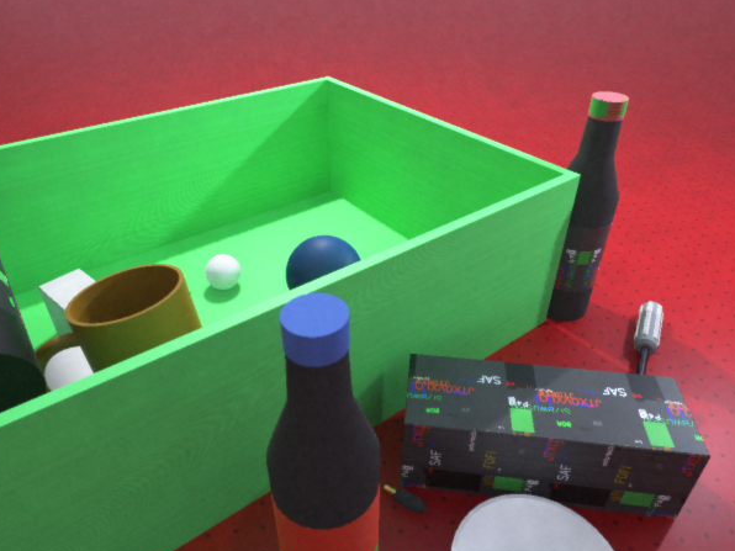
Can you tell how far the screwdriver at pixel (648, 333) is from the camera?
Options: 13.7 cm | 27.3 cm | 54.5 cm | 6.8 cm
-> 54.5 cm
Can you tell how far the point at (396, 94) is from the camera?
Options: 304.7 cm | 123.9 cm | 194.3 cm | 477.8 cm
-> 123.9 cm
Can you tell how far the bottle at pixel (590, 207) is from the camera?
Options: 51.3 cm | 93.0 cm
-> 51.3 cm
Can you tell how far the plug at pixel (406, 499) is from the camera?
Options: 41.0 cm | 26.8 cm
-> 41.0 cm
Can you tell how far the point at (587, 210) is from the camera?
Options: 51.5 cm | 24.3 cm | 35.4 cm | 16.7 cm
-> 51.5 cm
Can you tell how far the point at (160, 208) is from the camera?
Options: 68.0 cm | 18.0 cm | 35.0 cm
-> 68.0 cm
